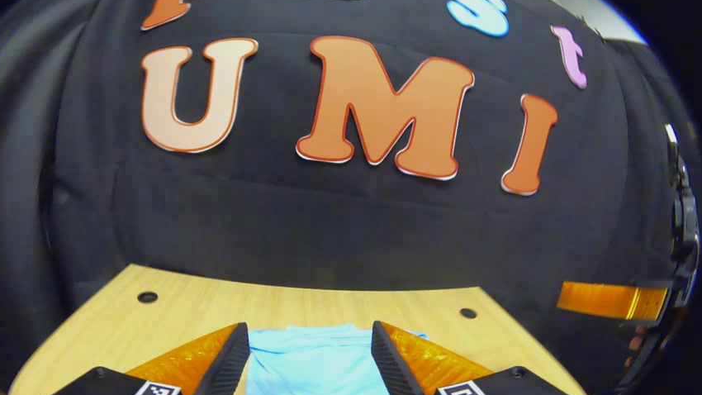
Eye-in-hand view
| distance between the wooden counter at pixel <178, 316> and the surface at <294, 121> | 54 centimetres. |
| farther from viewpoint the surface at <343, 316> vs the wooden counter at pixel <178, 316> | The surface at <343, 316>. |
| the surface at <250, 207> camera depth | 56 centimetres. |
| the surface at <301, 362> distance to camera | 38 centimetres. |
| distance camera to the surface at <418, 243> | 64 centimetres. |
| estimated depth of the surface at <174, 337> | 36 centimetres. |
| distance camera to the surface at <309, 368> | 37 centimetres. |
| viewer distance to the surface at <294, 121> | 51 centimetres. |
